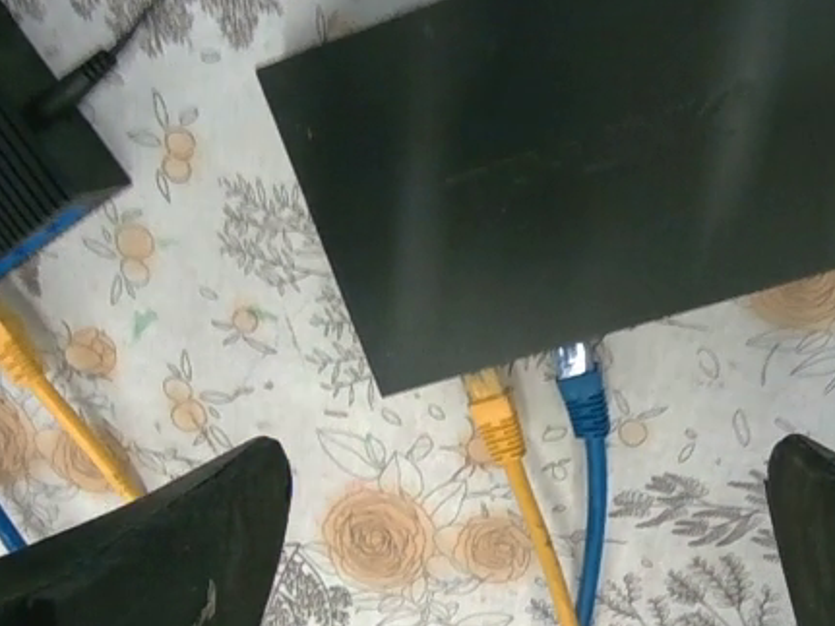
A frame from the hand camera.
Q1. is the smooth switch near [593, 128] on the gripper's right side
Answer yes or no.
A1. Yes

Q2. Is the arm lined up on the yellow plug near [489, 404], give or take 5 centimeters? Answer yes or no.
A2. No

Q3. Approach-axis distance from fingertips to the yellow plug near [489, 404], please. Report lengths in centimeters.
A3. 7.0 centimeters

